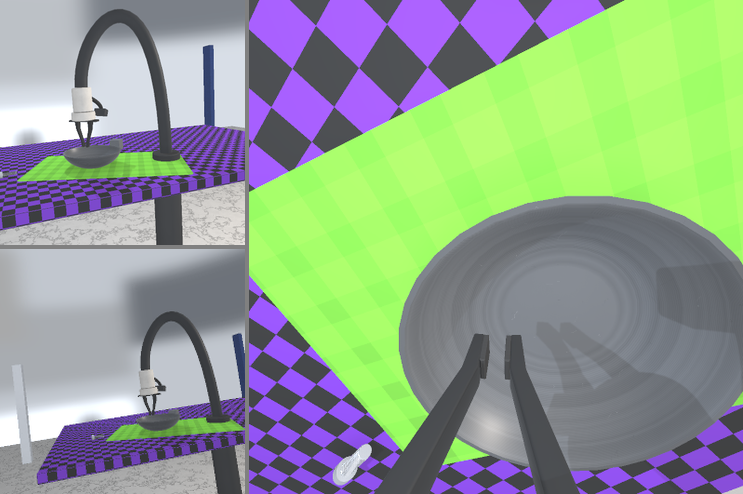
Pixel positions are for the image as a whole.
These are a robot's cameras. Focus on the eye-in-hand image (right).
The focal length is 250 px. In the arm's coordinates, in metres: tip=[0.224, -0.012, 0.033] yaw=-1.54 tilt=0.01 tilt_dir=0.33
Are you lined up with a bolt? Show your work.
Bolt: pixel (350, 465)
Where the gripper would land: (504, 286)
Gap right in the image ≈ -0.144 m
Gap up in the image ≈ -0.189 m
Image right, in the arm's axes = (cos(yaw), sin(yaw)) = (cos(-1.54), sin(-1.54)) = (0.031, -1.000)
Image up, in the arm's axes = (-sin(yaw), cos(yaw)) = (1.000, 0.031)
Move = gap right · image right + gap up · image up = -0.144 · (0.031, -1.000) + (-0.189) · (1.000, 0.031) = (-0.193, 0.138) m
Goal = tip + move = (0.224, -0.012) + (-0.193, 0.138) = (0.031, 0.126) m
Length of the move = √((-0.193)² + 0.138²) = 0.237 m
Lined up (within 0.02 m)? 0.237 ≥ 0.02, so no
